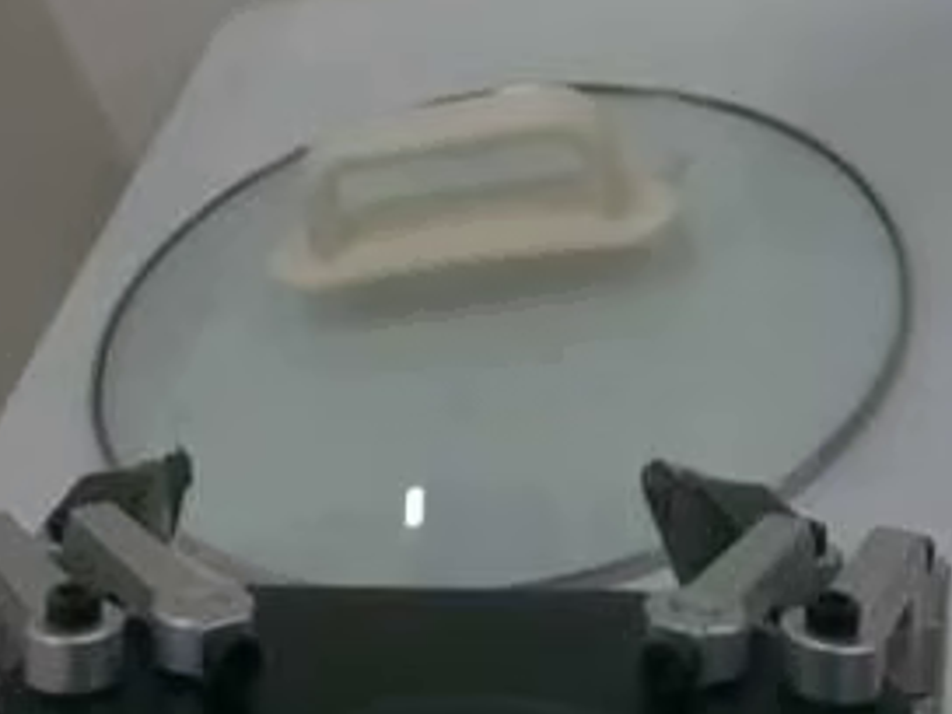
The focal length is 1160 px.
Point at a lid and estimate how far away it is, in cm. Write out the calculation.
Location: (421, 421)
Endpoints: (103, 443), (906, 263)
Apparent size = sqrt((906 - 103)^2 + (443 - 263)^2) = 823 px
Actual size: about 26.6 cm
Distance = focal length * actual size / apparent size = 1160 * 26.6 / 823 = 37.5 cm
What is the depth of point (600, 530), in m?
0.307
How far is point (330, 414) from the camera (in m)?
0.369
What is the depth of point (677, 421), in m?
0.331
